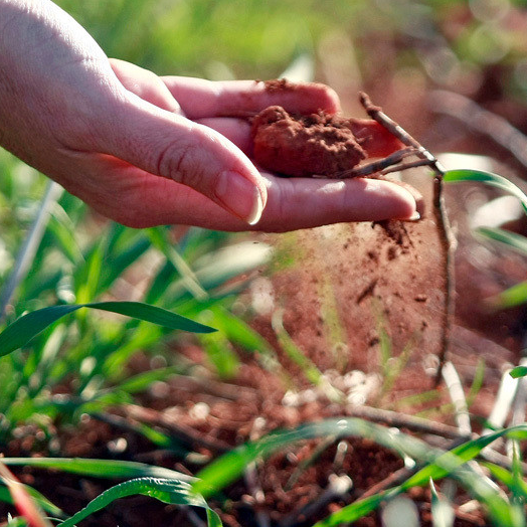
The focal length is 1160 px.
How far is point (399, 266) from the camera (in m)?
0.450
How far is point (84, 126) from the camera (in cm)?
40.7
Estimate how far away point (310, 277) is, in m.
0.469
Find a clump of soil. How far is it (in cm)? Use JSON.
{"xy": [305, 144], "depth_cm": 42.4}
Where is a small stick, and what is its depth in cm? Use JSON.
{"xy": [437, 208], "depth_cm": 43.7}
